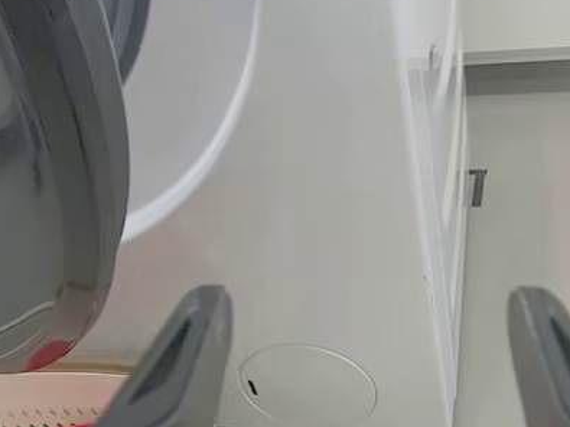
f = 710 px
> Given the surface at (377, 150) and the surface at (137, 256), return the one farther from the camera.
That's the surface at (137, 256).
> From the camera's point of view, is the surface at (381, 346) or the surface at (22, 41) farther away?
The surface at (381, 346) is further away.
> distance camera the surface at (517, 221)
It's 820 mm away.
> How far are the surface at (377, 150) and the surface at (22, 41) from each other?
About 220 mm.
